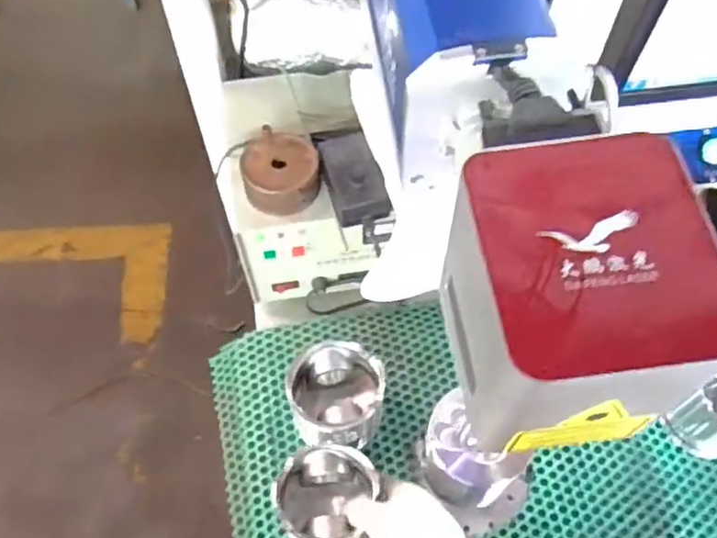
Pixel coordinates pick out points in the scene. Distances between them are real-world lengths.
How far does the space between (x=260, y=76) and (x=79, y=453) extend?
1145mm

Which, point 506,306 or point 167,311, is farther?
point 167,311

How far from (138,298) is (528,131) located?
1.470 meters

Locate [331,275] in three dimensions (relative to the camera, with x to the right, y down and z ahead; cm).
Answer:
(-3.1, 1.4, 73.0)

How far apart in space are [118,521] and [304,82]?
3.974ft

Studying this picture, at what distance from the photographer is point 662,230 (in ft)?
0.917

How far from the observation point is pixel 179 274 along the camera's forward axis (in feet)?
5.563

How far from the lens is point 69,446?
148.6 cm

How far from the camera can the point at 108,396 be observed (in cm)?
153.7

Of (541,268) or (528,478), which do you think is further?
(528,478)

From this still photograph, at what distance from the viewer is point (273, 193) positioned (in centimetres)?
61.0

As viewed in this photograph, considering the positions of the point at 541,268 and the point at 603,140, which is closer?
the point at 541,268

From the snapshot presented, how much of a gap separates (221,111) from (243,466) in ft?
1.314

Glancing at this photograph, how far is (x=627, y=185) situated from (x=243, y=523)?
0.475 metres

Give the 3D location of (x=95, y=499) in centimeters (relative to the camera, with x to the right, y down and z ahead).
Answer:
(-64.3, 56.5, 144.5)

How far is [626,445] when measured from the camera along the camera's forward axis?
2.063 feet

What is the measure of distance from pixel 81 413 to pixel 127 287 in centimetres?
34.0

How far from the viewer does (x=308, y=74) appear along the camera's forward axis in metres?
0.732

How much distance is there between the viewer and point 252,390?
0.667 meters

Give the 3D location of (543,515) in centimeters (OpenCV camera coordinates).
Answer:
(18.2, 24.4, 58.9)

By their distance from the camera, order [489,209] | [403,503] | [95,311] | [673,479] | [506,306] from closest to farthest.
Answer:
[506,306]
[489,209]
[403,503]
[673,479]
[95,311]

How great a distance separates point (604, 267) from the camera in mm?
272

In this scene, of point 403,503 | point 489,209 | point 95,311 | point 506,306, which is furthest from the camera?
point 95,311
